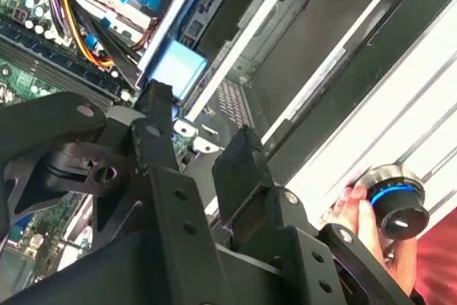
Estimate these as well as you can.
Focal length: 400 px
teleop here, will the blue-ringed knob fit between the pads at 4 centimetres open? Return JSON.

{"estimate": false}

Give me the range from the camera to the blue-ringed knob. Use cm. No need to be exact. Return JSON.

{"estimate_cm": 40}

